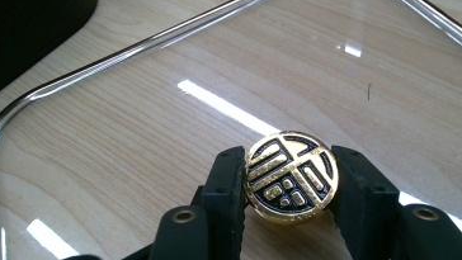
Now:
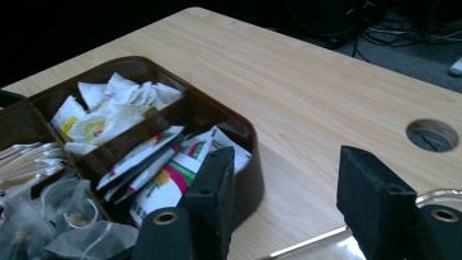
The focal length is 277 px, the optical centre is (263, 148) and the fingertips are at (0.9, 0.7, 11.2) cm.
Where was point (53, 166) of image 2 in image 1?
out of view
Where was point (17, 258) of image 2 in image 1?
out of view
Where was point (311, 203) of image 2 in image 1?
[159, 8]
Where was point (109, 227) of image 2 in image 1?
out of view
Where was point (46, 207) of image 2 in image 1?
out of view
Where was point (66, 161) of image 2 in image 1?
out of view
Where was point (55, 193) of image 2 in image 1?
out of view
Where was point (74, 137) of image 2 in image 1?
out of view
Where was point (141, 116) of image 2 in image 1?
out of view
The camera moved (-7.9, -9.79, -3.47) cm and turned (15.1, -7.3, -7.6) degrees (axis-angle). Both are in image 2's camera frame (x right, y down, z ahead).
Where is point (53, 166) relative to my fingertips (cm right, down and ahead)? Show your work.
Same point in image 1: out of view, so can't triangulate
Depth ≈ 23.4 cm
Right of the camera ≈ -17.9 cm
Down from the camera ≈ 1.6 cm
From the fingertips = (right, down, depth) − fingertips = (-17.9, 1.6, 23.4) − (0.9, 0.7, 11.2) = (-18.8, 0.9, 12.2) cm
Is that point where the fingertips would close? no
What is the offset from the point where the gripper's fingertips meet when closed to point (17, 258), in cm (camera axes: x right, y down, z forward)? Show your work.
Same point in image 1: out of view, so can't triangulate
Depth ≈ 17.7 cm
Right of the camera ≈ -15.9 cm
Down from the camera ≈ 7.1 cm
From the fingertips = (right, down, depth) − fingertips = (-15.9, 7.1, 17.7) − (0.9, 0.7, 11.2) = (-16.8, 6.4, 6.5) cm
Is that point where the fingertips would close? no
